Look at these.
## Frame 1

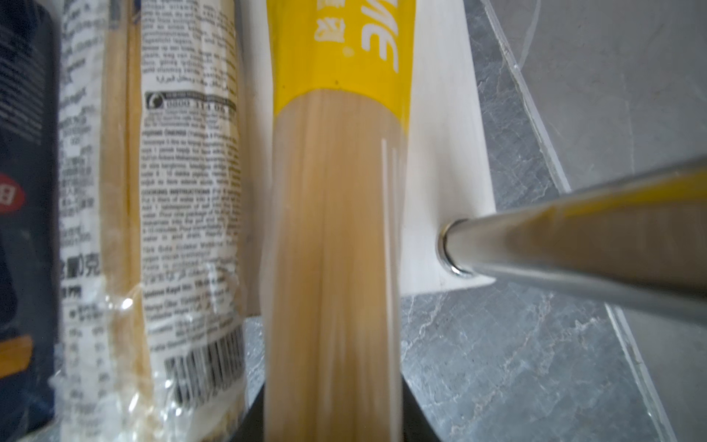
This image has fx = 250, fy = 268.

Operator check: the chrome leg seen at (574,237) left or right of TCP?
right

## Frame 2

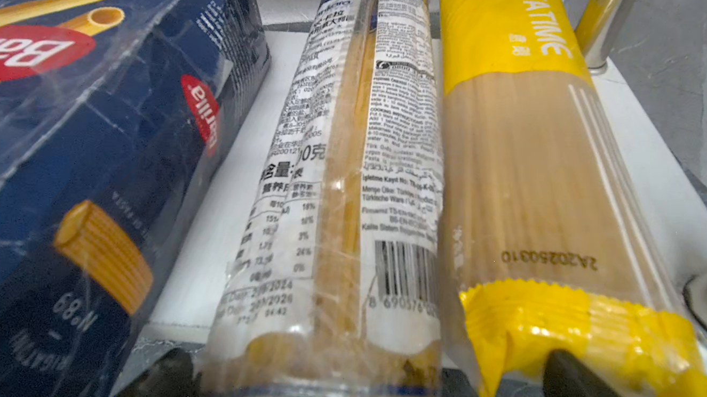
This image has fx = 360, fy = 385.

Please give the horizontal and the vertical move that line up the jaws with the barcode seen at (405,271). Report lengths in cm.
1.1 cm right, 1.1 cm up

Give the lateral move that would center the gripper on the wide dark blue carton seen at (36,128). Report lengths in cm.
9.0 cm left

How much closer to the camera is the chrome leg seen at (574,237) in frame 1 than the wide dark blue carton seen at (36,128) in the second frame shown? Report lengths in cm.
3.4 cm

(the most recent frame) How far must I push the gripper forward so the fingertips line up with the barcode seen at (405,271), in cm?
about 2.0 cm

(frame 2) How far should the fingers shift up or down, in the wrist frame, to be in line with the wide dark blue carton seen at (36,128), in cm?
5.1 cm up

